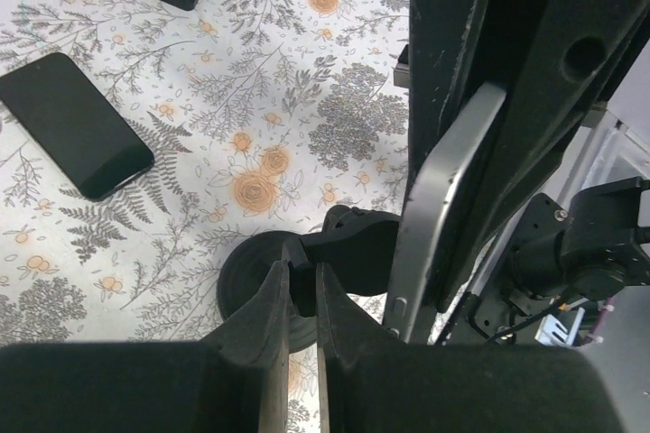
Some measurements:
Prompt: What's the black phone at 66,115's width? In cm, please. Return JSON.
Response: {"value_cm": 7.0}

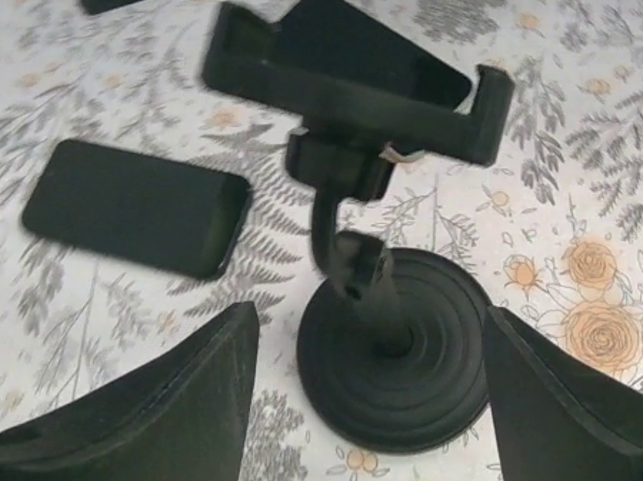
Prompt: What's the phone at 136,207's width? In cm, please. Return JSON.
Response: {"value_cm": 7.0}

